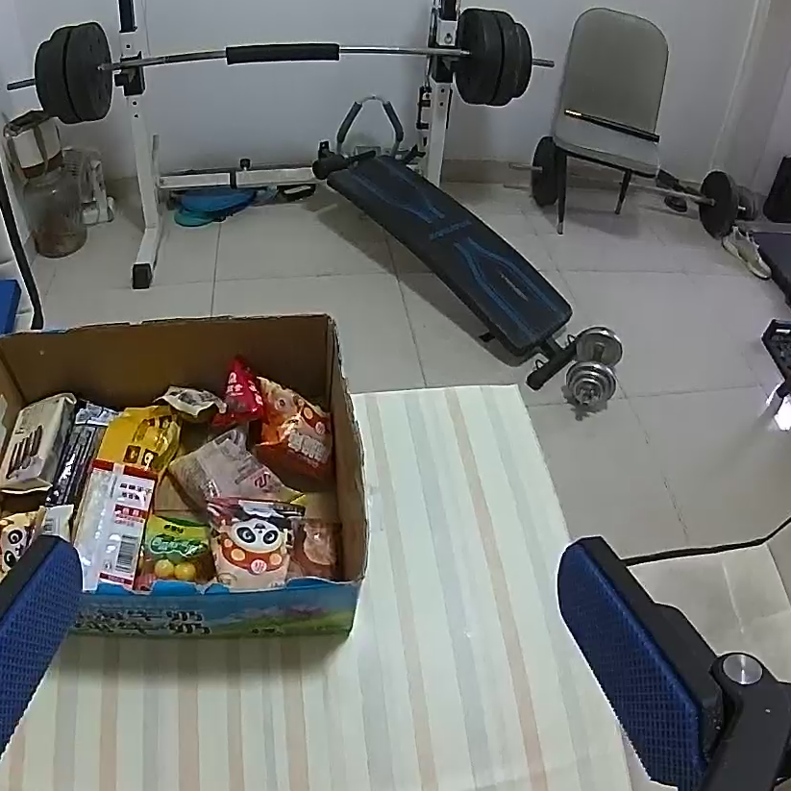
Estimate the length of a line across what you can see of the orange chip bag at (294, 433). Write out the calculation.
True size ≈ 7.6 cm
Endpoints: (292, 470), (297, 394)
Size in pixels = √((297 - 292)² + (470 - 394)²) = 76 px
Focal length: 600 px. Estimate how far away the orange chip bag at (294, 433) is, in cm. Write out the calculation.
Distance = focal length × true size / size in pixels = 600 × 7.6 / 76 = 60.0 cm
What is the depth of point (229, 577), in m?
0.48
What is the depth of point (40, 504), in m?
0.57
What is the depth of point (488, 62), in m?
1.82
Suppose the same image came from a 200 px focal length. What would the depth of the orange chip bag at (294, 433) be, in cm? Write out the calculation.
Distance = focal length × true size / size in pixels = 200 × 7.6 / 76 = 20.0 cm
